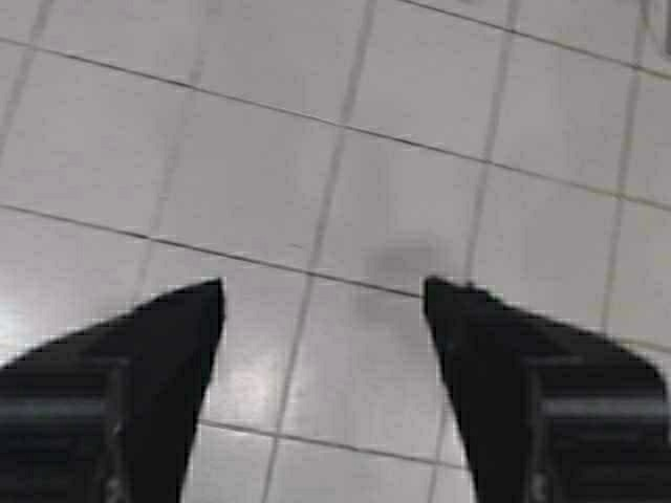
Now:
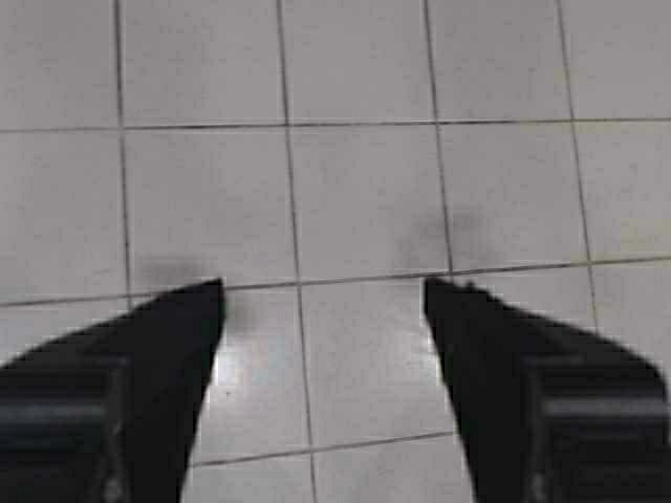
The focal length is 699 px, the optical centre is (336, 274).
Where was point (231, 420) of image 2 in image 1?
[381, 404]
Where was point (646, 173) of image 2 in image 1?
out of view
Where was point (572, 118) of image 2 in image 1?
out of view
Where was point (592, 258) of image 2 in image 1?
out of view
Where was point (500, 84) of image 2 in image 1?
out of view
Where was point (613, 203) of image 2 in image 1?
out of view
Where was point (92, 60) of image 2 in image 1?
[338, 50]
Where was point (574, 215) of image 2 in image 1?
out of view
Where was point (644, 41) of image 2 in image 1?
out of view
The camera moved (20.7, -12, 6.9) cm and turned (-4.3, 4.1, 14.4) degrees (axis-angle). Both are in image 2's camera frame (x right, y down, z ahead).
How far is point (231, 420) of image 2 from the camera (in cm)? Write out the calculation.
In image 1: (381, 404)
Lens distortion: small
Corrected for the turn = (381, 404) rotated by (4.3, -4.1, -14.4) degrees = (355, 342)
Parallax in x = 355 - 231 = 124 px
Pixels from centre = 355 - 336 = 19 px
Depth = (focal length · move right - pixels from centre · move ahead) / parallax = (699 · 20.7 - 19 · 6.9) / 124 = (14469.3 - 131.1) / 124 = 14338.2 / 124 = 115.6 cm
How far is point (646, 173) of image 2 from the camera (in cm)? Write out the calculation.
In image 1: out of view, so can't triangulate
Estimated depth ≈ 134.7 cm
